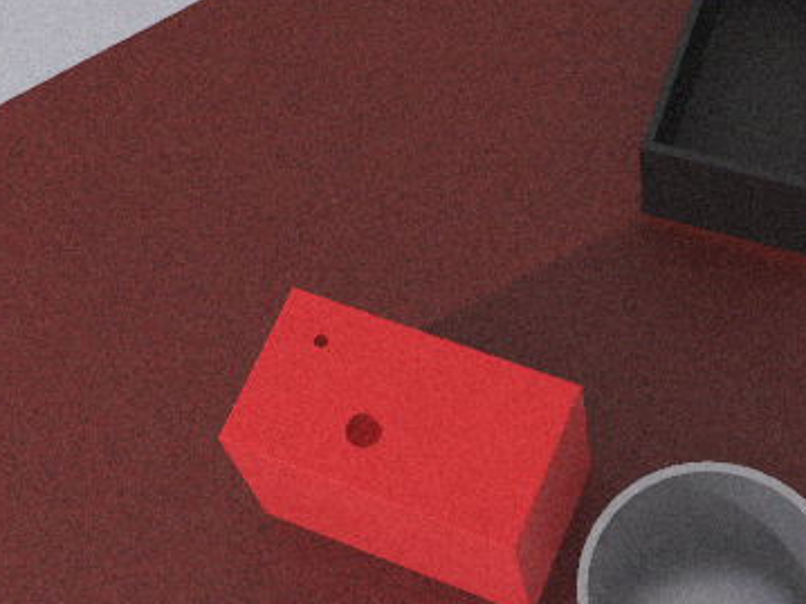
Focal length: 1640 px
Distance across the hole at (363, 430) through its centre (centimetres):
1.3
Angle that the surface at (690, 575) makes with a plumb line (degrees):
90
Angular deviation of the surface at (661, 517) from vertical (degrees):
3
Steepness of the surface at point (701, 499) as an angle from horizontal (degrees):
88
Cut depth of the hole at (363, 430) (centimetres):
0.8
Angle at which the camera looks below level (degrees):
63
